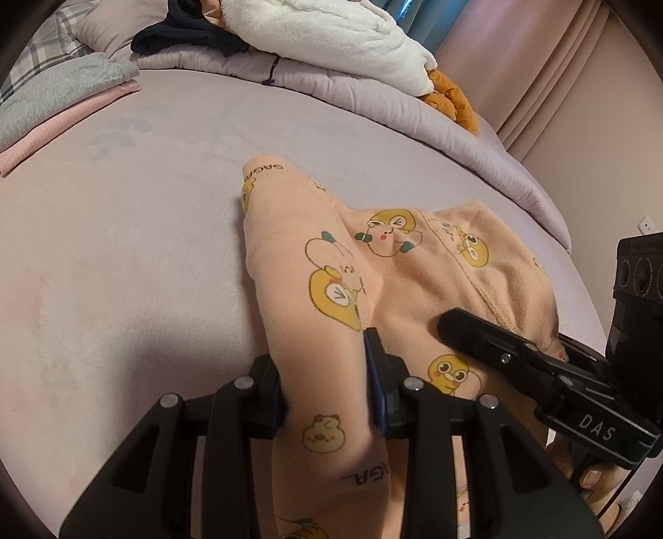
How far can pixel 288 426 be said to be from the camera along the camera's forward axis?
0.067 metres

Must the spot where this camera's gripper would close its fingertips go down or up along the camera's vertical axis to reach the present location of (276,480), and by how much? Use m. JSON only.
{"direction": "down", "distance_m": 0.033}

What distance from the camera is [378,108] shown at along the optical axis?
1.324 feet

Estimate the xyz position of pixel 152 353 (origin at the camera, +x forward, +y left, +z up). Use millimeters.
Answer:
(92, 83, -38)

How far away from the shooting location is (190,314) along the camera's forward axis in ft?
0.367

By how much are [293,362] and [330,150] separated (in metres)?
0.263

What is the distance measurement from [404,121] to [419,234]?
1.299 ft

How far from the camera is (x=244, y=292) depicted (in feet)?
0.434

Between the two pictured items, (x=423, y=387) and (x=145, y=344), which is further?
(x=145, y=344)

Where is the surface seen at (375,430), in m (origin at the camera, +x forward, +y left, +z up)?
(0.071, -0.014, -0.052)

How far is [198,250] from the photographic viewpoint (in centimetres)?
13.5

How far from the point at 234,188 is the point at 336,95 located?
1.136 feet

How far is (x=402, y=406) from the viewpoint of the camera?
0.214ft

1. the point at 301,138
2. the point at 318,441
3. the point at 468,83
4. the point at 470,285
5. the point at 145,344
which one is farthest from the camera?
the point at 468,83

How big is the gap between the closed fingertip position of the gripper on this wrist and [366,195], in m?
0.158

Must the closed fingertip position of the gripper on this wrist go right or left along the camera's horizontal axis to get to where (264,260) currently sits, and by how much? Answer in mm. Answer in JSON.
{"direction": "left", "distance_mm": 26}

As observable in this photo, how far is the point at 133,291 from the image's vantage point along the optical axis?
0.103 metres

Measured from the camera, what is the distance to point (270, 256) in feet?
0.310

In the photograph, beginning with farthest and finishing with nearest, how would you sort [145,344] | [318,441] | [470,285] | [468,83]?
[468,83], [470,285], [145,344], [318,441]

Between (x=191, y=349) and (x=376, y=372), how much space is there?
0.276 feet

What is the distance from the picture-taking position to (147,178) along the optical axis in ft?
0.489

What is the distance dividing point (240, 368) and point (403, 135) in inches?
19.38

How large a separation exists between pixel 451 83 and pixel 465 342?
0.751 metres

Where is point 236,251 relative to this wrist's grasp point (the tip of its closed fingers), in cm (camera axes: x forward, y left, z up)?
(1.6, 5.7, 4.7)

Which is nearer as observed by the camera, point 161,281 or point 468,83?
point 161,281

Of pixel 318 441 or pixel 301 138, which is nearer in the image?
pixel 318 441

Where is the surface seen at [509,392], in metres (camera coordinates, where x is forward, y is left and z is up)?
(0.079, -0.075, -0.051)
